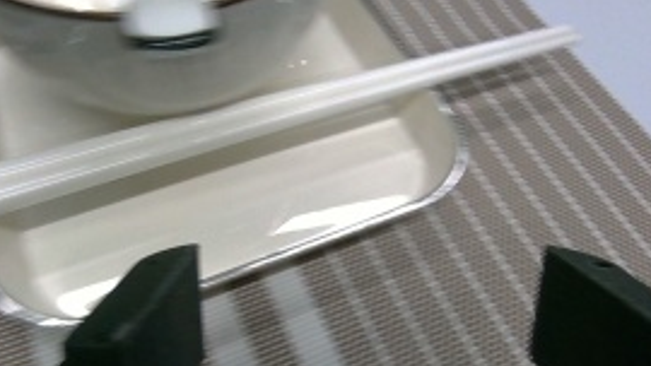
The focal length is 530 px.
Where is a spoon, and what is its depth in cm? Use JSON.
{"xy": [165, 15], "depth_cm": 10.1}
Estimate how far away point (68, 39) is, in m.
0.127
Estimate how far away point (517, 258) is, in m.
0.176
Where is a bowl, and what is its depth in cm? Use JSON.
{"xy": [56, 30], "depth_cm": 12.5}
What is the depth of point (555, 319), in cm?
9.1
